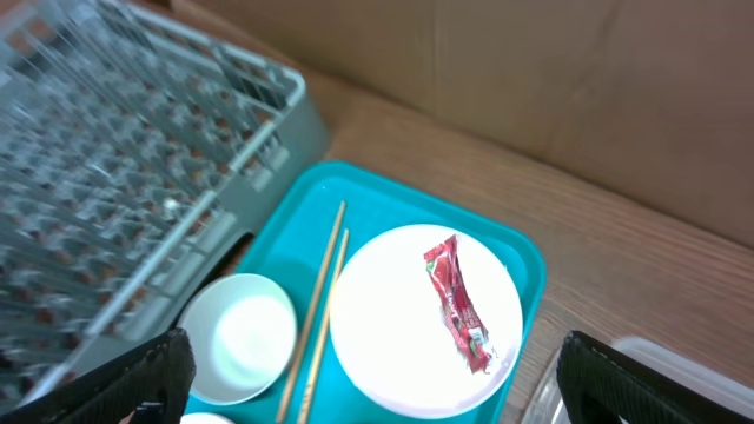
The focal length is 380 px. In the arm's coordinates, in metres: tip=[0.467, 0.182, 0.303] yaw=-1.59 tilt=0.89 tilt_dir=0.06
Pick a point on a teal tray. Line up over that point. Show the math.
Teal tray: pixel (385, 205)
Where the gripper would land: (405, 387)
Error right in the picture ≈ -0.017 m
Error up in the picture ≈ 0.197 m
Picture right, in the arm's axes = (cos(yaw), sin(yaw)) = (cos(-1.59), sin(-1.59)) = (-0.019, -1.000)
Picture up, in the arm's axes = (-sin(yaw), cos(yaw)) = (1.000, -0.019)
Move = error right × picture right + error up × picture up = -0.017 × (-0.019, -1.000) + 0.197 × (1.000, -0.019) = (0.197, 0.013) m
Target = tip + move = (0.467, 0.182) + (0.197, 0.013) = (0.664, 0.195) m
Length of the move = √(0.197² + 0.013²) = 0.197 m
Lined up already (within 0.02 m)? 0.197 ≥ 0.02, so no
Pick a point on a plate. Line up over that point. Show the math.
Plate: pixel (402, 359)
Where the gripper would land: (405, 387)
Error right in the picture ≈ -0.002 m
Error up in the picture ≈ 0.024 m
Picture right, in the arm's axes = (cos(yaw), sin(yaw)) = (cos(-1.59), sin(-1.59)) = (-0.019, -1.000)
Picture up, in the arm's axes = (-sin(yaw), cos(yaw)) = (1.000, -0.019)
Move = error right × picture right + error up × picture up = -0.002 × (-0.019, -1.000) + 0.024 × (1.000, -0.019) = (0.024, 0.002) m
Target = tip + move = (0.467, 0.182) + (0.024, 0.002) = (0.491, 0.184) m
Length of the move = √(0.024² + 0.002²) = 0.024 m
Lined up already (within 0.02 m)? 0.024 ≥ 0.02, so no
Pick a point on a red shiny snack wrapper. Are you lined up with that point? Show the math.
Red shiny snack wrapper: pixel (464, 324)
Where the gripper would land: (405, 387)
Error right in the picture ≈ 0.060 m
Error up in the picture ≈ 0.056 m
Picture right, in the arm's axes = (cos(yaw), sin(yaw)) = (cos(-1.59), sin(-1.59)) = (-0.019, -1.000)
Picture up, in the arm's axes = (-sin(yaw), cos(yaw)) = (1.000, -0.019)
Move = error right × picture right + error up × picture up = 0.060 × (-0.019, -1.000) + 0.056 × (1.000, -0.019) = (0.055, -0.061) m
Target = tip + move = (0.467, 0.182) + (0.055, -0.061) = (0.522, 0.121) m
Length of the move = √(0.055² + (-0.061)²) = 0.082 m
Lined up (within 0.02 m)? 0.082 ≥ 0.02, so no
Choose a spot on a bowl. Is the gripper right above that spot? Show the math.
Bowl: pixel (237, 319)
Where the gripper would land: (405, 387)
Error right in the picture ≈ -0.179 m
Error up in the picture ≈ 0.067 m
Picture right, in the arm's axes = (cos(yaw), sin(yaw)) = (cos(-1.59), sin(-1.59)) = (-0.019, -1.000)
Picture up, in the arm's axes = (-sin(yaw), cos(yaw)) = (1.000, -0.019)
Move = error right × picture right + error up × picture up = -0.179 × (-0.019, -1.000) + 0.067 × (1.000, -0.019) = (0.070, 0.178) m
Target = tip + move = (0.467, 0.182) + (0.070, 0.178) = (0.537, 0.360) m
Length of the move = √(0.070² + 0.178²) = 0.191 m
Lined up (within 0.02 m)? 0.191 ≥ 0.02, so no
